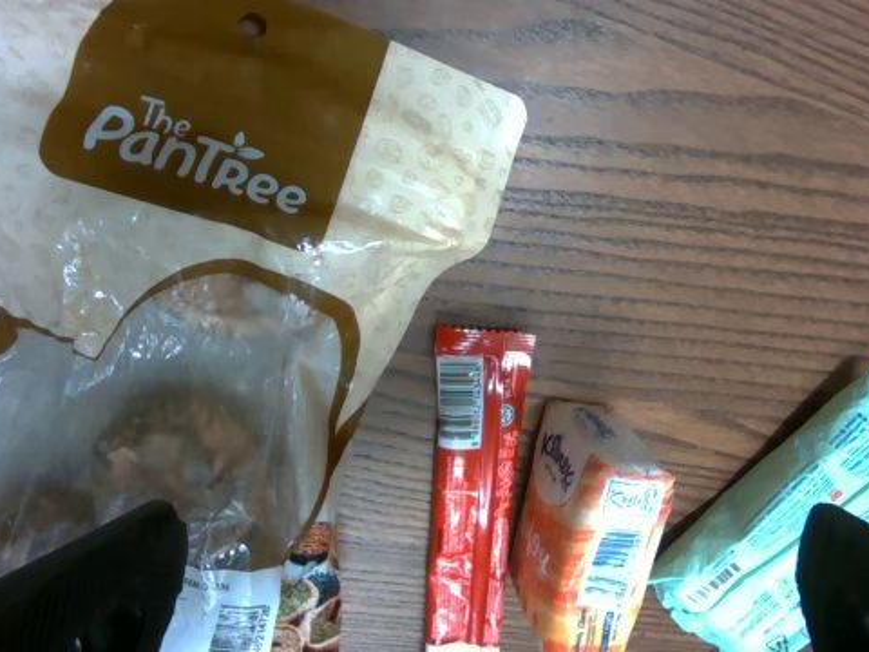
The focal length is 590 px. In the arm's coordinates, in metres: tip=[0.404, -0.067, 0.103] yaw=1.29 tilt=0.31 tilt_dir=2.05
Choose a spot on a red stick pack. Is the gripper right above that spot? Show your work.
Red stick pack: pixel (480, 355)
Going straight down, the gripper lands at: (407, 350)
Gap right in the picture ≈ 0.024 m
Gap up in the picture ≈ 0.000 m
Picture right, in the arm's axes = (cos(yaw), sin(yaw)) = (cos(1.29), sin(1.29)) = (0.277, 0.961)
Picture up, in the arm's axes = (-sin(yaw), cos(yaw)) = (-0.961, 0.277)
Move = gap right × picture right + gap up × picture up = 0.024 × (0.277, 0.961) + 0.000 × (-0.961, 0.277) = (0.007, 0.023) m
Target = tip + move = (0.404, -0.067) + (0.007, 0.023) = (0.411, -0.044) m
Distance to move = √(0.007² + 0.023²) = 0.024 m
Lined up (within 0.02 m)? 0.024 ≥ 0.02, so no
